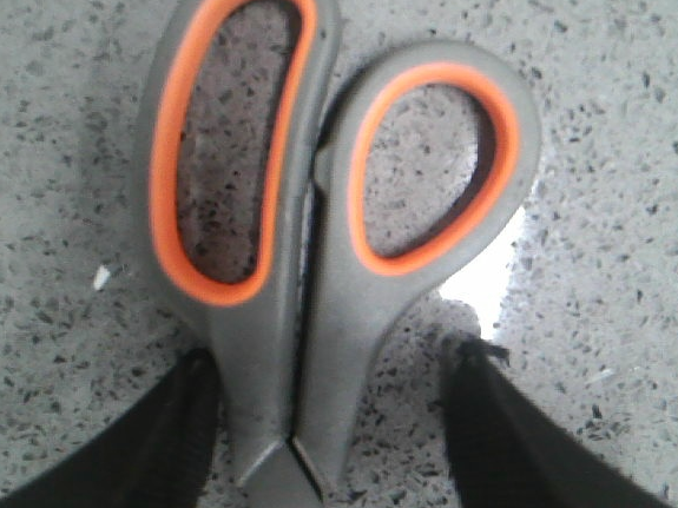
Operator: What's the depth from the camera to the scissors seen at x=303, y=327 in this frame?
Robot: Its depth is about 11.7 centimetres.
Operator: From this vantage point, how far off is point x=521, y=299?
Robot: Close to 12.5 centimetres.
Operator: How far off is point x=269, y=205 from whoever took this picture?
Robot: Roughly 11.2 centimetres from the viewpoint.
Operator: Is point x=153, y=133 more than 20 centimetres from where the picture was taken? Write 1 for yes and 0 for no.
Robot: 0
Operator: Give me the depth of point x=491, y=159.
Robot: Somewhere near 12.1 centimetres.
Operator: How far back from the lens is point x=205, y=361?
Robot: I'd say 10.9 centimetres.
